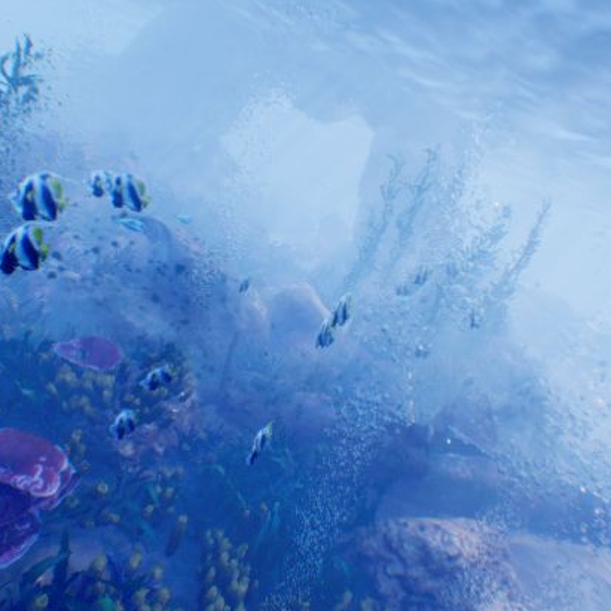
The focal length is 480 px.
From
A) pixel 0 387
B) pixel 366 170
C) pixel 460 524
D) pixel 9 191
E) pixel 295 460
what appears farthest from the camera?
pixel 366 170

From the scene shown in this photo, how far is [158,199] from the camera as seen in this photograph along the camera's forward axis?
22.1 metres

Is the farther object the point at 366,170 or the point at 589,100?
the point at 366,170

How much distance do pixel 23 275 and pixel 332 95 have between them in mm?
24621

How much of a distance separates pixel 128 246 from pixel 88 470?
979cm

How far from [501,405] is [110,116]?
3048cm

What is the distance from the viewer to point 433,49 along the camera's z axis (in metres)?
20.0

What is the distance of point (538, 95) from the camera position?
2064 centimetres

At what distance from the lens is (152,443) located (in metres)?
8.30

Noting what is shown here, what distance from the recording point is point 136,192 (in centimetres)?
592

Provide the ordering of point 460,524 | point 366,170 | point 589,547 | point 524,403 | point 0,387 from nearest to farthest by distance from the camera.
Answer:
point 0,387 → point 460,524 → point 589,547 → point 524,403 → point 366,170

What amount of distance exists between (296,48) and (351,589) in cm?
2803

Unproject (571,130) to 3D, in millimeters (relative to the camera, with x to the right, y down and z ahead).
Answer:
(13628, -9080, 23758)

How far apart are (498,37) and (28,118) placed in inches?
1059

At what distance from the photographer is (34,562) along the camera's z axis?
5342mm

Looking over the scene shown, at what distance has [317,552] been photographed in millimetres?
7701

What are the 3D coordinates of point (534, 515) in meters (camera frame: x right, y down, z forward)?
(4.39, 3.95, 9.82)

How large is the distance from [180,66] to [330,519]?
102ft

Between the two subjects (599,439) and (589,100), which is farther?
(599,439)

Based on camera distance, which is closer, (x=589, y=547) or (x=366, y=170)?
(x=589, y=547)

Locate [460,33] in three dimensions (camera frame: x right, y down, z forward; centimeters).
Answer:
(591, -1045, 1720)

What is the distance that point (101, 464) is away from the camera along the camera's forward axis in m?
7.66

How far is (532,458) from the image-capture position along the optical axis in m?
18.0
